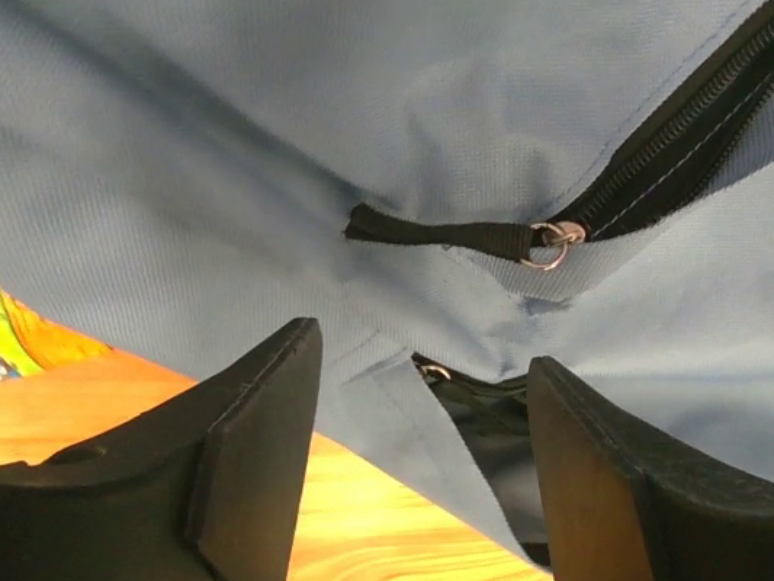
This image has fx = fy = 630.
Input: Compared with the jaws, is the bag fabric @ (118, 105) on the left or the right?
Output: For the bag fabric, it's left.
